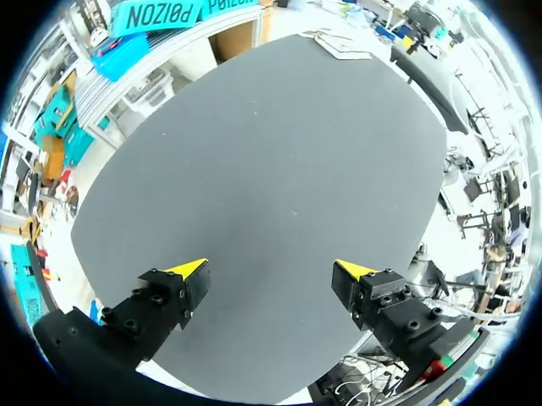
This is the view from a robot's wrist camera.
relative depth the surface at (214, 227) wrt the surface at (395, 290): 0.230 metres.
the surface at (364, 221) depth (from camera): 0.317 metres.
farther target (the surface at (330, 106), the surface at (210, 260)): The surface at (330, 106).
